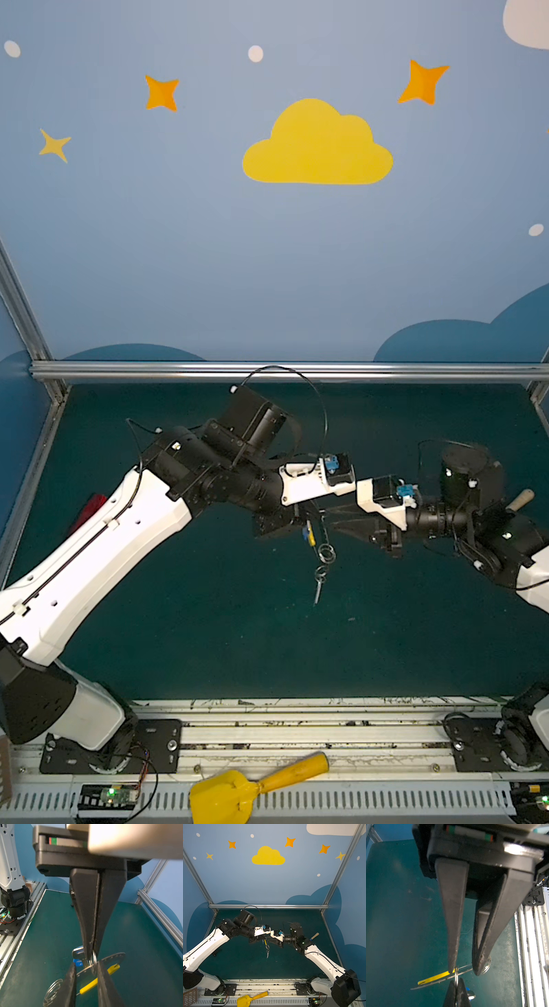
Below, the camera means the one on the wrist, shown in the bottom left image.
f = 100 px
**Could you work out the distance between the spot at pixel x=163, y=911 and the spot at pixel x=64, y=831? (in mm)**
772 millimeters

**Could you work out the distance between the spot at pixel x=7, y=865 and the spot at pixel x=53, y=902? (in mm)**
306 millimeters

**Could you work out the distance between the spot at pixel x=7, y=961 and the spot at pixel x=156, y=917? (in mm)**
790 millimeters

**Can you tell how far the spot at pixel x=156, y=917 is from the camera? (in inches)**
27.1 inches

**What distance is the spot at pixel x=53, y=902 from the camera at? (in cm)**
58.5 centimeters

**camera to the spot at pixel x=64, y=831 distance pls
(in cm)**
6.7 centimeters

